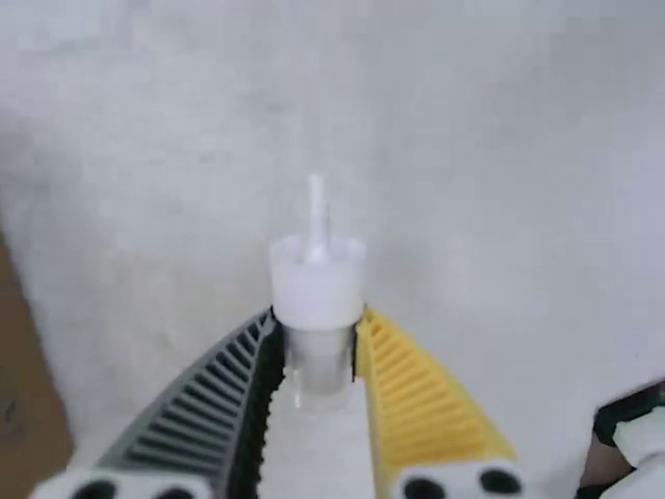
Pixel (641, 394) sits 18.1 centimetres from the camera.
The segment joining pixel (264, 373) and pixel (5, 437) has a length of 11.3 centimetres.
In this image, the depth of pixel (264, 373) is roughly 10.7 centimetres.
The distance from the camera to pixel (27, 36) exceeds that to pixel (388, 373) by 3.7 centimetres.
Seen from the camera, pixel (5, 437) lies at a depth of 15.8 centimetres.
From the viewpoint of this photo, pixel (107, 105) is 15.0 centimetres away.
